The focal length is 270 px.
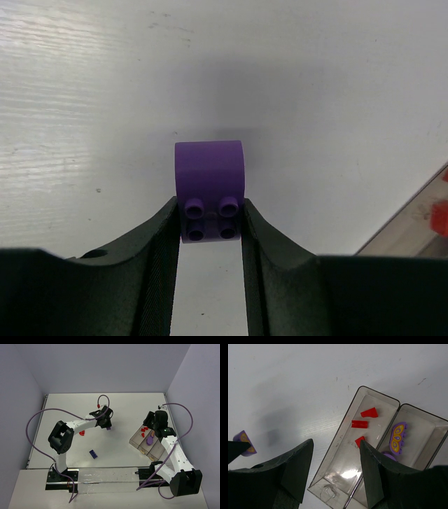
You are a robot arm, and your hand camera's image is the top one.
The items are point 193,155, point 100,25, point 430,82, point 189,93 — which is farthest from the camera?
point 430,82

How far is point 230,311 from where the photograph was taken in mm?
252

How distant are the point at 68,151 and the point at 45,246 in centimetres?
6.9

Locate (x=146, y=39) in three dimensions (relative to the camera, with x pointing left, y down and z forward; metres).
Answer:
(0.045, -0.076, 0.158)

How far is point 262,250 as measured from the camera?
0.256 ft

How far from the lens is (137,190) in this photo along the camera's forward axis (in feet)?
0.615

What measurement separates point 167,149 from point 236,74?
0.222ft

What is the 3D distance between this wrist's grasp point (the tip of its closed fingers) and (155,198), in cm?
6.1

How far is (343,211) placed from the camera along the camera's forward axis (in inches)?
9.80

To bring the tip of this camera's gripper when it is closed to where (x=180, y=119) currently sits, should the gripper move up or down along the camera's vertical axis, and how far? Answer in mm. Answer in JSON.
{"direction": "up", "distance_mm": 51}

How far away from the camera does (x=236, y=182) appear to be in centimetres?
13.0

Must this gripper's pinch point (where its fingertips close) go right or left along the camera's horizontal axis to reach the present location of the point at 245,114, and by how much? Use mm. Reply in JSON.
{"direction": "right", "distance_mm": 22}

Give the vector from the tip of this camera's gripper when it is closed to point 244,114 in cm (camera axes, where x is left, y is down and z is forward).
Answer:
(-2.1, -5.6, 4.2)

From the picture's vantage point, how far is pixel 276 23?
176mm

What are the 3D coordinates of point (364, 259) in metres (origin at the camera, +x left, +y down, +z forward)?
(-0.017, 0.011, 0.033)

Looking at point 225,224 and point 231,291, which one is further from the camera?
point 231,291

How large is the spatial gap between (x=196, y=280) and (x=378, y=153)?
0.628ft

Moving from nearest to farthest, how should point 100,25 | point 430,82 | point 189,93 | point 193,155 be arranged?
point 193,155
point 100,25
point 189,93
point 430,82

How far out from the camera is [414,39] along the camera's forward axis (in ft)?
0.685

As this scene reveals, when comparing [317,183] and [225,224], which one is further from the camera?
[317,183]

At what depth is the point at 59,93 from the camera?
6.12 inches

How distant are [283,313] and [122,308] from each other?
0.036 meters

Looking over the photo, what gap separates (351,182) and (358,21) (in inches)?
5.01

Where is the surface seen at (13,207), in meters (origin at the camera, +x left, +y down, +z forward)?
(0.130, 0.023, 0.169)

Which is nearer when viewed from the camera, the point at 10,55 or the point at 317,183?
the point at 10,55

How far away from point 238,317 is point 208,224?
0.165 m

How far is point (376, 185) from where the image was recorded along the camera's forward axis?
250 millimetres
